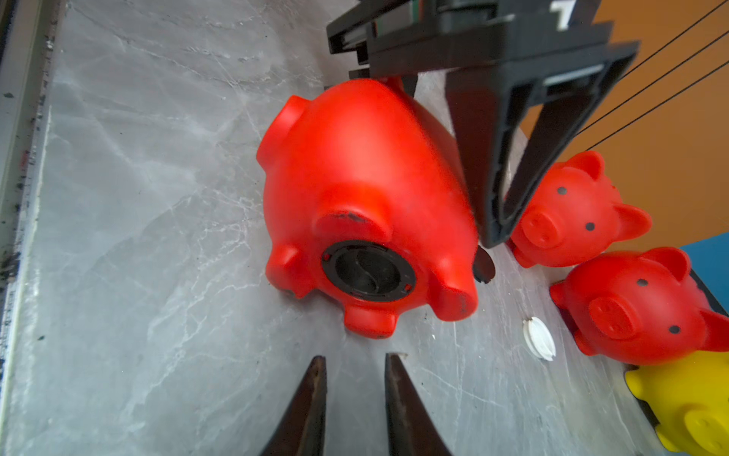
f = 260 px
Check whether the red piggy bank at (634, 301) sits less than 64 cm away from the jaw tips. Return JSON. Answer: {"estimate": true}
